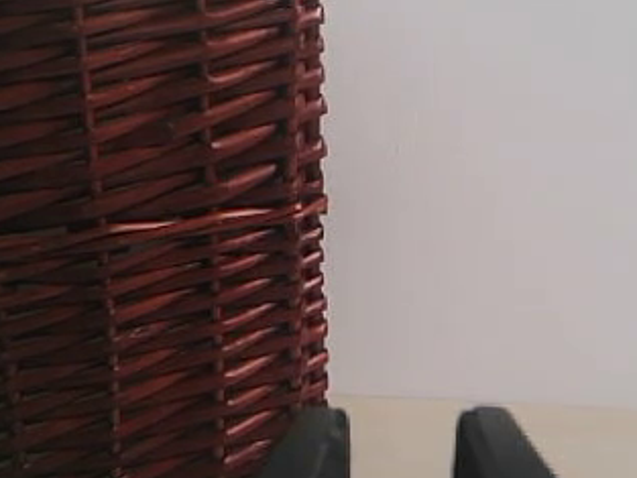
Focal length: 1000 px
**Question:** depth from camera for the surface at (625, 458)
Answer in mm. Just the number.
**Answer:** 586

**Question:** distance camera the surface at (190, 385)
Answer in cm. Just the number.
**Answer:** 38.5

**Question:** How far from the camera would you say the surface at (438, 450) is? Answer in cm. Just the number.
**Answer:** 60.2

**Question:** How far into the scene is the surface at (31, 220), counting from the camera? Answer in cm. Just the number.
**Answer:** 34.7

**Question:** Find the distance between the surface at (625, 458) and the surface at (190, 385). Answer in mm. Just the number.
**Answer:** 313

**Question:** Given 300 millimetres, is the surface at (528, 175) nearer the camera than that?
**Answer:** Nope

